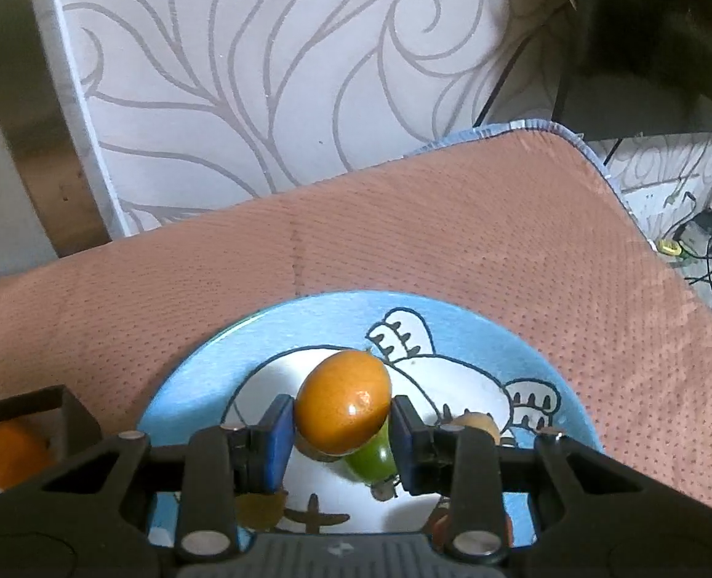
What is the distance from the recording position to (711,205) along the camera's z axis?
931 millimetres

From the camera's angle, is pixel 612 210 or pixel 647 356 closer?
pixel 647 356

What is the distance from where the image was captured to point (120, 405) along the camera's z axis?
221 mm

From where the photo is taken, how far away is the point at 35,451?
0.555 feet

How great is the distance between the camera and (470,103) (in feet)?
1.59

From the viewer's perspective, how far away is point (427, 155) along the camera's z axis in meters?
0.41

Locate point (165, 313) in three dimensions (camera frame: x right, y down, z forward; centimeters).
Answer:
(-11.7, 1.5, 26.6)

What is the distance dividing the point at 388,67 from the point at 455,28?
8.4 cm

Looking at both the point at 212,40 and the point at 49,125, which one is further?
the point at 212,40

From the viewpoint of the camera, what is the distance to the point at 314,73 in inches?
15.63

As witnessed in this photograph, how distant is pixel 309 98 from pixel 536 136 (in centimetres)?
23.7

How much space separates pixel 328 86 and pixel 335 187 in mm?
126

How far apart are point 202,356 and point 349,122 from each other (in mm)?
322

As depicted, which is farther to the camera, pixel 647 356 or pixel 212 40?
pixel 212 40

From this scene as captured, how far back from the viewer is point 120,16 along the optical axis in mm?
288

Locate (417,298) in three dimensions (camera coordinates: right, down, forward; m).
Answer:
(0.031, 0.005, 0.232)

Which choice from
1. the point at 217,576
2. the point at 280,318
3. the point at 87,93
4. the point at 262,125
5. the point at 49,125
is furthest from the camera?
the point at 262,125

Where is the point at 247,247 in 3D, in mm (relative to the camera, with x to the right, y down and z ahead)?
(-74, -29, 308)

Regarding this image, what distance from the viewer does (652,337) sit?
25.7 cm

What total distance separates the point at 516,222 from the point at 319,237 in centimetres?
15.0

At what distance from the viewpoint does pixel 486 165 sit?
1.298 feet

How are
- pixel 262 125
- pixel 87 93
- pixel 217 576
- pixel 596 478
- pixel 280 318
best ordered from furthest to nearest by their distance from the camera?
pixel 262 125, pixel 87 93, pixel 280 318, pixel 596 478, pixel 217 576

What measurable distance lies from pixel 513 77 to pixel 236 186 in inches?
13.18
